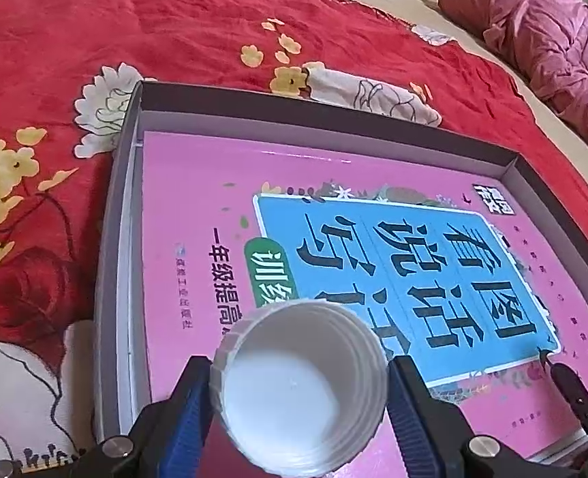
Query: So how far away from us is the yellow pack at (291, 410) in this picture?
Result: No yellow pack in view, so I can't say.
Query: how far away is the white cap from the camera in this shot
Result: The z-distance from the camera to the white cap is 11 cm.
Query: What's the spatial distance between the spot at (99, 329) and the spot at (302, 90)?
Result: Straight-line distance, the spot at (99, 329) to the spot at (302, 90): 26 cm.
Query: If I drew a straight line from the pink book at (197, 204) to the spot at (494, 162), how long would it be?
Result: The segment joining the pink book at (197, 204) and the spot at (494, 162) has a length of 25 cm.
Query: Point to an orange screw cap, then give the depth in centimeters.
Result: No orange screw cap in view, so I can't say.
